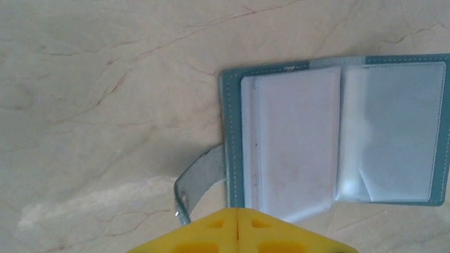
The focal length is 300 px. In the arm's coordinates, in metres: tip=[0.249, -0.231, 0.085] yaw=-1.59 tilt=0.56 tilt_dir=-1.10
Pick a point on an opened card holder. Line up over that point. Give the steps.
Opened card holder: pixel (337, 134)
Spot straight below the gripper: (172, 157)
Error right in the picture ≈ 0.105 m
Error up in the picture ≈ 0.000 m
Picture right, in the arm's axes = (cos(yaw), sin(yaw)) = (cos(-1.59), sin(-1.59)) = (-0.019, -1.000)
Picture up, in the arm's axes = (-sin(yaw), cos(yaw)) = (1.000, -0.019)
Move = error right * picture right + error up * picture up = 0.105 * (-0.019, -1.000) + 0.000 * (1.000, -0.019) = (-0.002, -0.105) m
New position = tip + move = (0.249, -0.231) + (-0.002, -0.105) = (0.247, -0.336) m
Distance to move = sqrt((-0.002)^2 + (-0.105)^2) = 0.105 m
Lined up already (within 0.02 m)? 0.105 >= 0.02, so no
